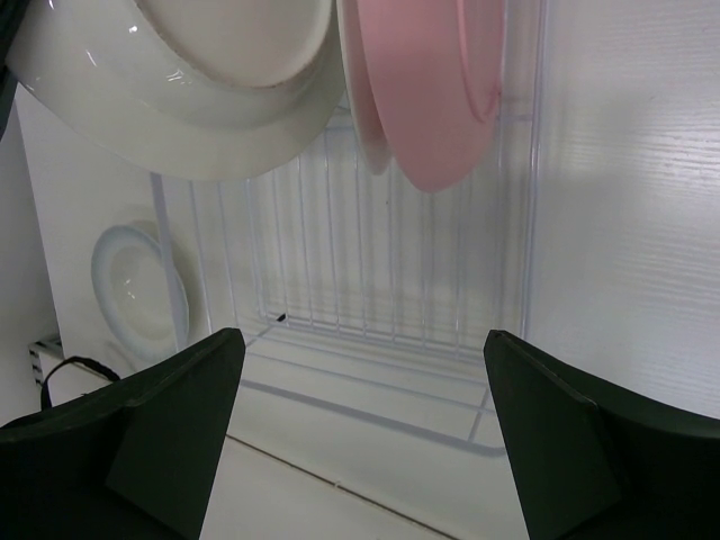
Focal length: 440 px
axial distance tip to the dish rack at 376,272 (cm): 20
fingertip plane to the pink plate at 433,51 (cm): 9
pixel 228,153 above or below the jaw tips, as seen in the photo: above
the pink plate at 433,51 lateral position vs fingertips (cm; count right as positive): 3
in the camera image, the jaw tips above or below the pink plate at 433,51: below
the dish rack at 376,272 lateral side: right
